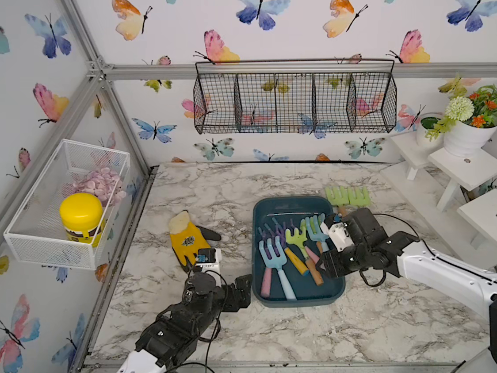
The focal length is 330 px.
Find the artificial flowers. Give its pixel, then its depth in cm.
(483, 108), 84.3 cm
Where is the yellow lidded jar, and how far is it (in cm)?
(81, 212), 64.5 cm
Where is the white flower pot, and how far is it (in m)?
(465, 139), 0.894 m
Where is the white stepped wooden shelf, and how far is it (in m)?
(479, 227), 0.882 m
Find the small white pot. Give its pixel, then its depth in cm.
(433, 143), 102.4 cm
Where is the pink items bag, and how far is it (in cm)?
(105, 184), 70.5 cm
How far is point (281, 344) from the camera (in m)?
0.851
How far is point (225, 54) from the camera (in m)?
0.952
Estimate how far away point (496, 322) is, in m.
0.455
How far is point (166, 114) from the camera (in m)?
1.085
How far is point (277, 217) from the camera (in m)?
1.058
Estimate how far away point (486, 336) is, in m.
0.859
